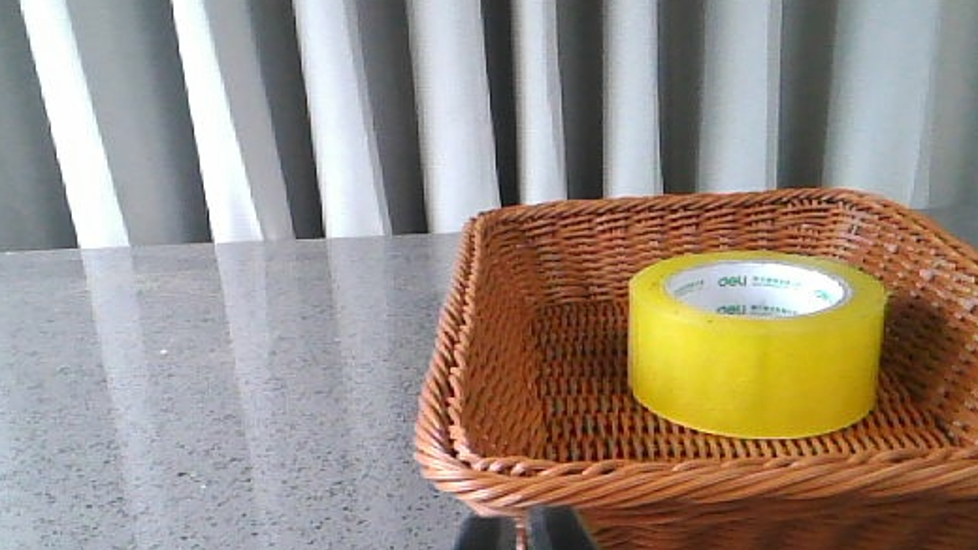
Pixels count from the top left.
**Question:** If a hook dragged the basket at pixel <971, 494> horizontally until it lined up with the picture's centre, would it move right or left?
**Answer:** Left.

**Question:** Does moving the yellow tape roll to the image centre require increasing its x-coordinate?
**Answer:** No.

